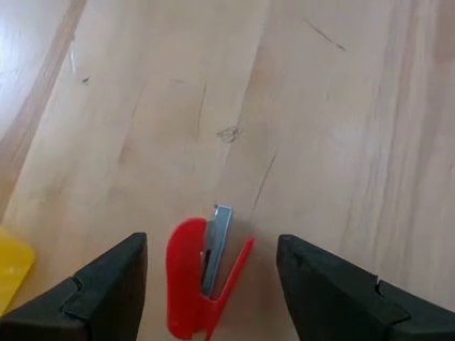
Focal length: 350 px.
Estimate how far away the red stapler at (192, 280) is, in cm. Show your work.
Physical size: about 5.1 cm
Opposite edges: (170, 331), (227, 206)
Size in the image = sqrt((227 - 170)^2 + (331 - 206)^2) = 137 px
Distance from the camera = focal length * physical size / size in the image = 350 * 5.1 / 137 = 13.0 cm
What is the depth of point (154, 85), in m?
0.158
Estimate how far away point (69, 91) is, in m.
0.166
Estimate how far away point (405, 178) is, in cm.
12.9
